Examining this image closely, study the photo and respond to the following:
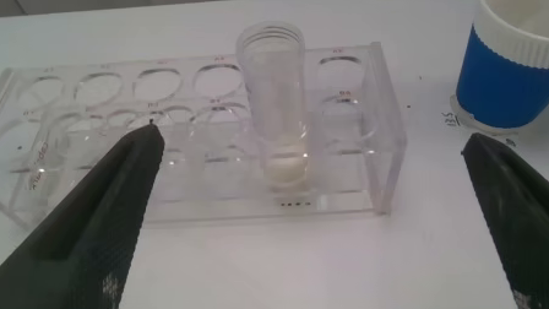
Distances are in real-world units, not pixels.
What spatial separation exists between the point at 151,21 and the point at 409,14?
0.244m

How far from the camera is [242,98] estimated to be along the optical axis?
0.233 m

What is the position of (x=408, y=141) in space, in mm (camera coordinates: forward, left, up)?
(281, -96, 9)

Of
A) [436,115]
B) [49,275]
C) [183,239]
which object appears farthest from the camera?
[436,115]

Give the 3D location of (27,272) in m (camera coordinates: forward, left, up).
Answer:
(0.071, 0.044, -0.021)

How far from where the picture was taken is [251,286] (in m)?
0.227

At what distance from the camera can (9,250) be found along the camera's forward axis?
249 mm

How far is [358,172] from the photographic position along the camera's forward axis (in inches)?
10.35

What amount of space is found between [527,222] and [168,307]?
0.192 meters

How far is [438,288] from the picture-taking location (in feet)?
0.721

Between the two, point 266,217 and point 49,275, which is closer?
point 49,275

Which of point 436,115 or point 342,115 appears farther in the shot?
point 436,115

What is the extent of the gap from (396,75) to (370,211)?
0.418 ft

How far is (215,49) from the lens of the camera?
0.355 m

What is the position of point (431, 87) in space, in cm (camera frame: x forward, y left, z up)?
(31.0, -12.4, 5.2)

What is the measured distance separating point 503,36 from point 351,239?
5.70 inches

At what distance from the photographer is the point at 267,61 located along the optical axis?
180 mm

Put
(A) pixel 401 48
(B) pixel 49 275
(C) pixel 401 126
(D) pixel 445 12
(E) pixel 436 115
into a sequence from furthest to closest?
(D) pixel 445 12 → (A) pixel 401 48 → (E) pixel 436 115 → (C) pixel 401 126 → (B) pixel 49 275

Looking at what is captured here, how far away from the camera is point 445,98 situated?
0.303 metres

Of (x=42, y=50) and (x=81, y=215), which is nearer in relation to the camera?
(x=81, y=215)

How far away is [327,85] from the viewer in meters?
0.230

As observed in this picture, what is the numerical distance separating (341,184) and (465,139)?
0.099 meters
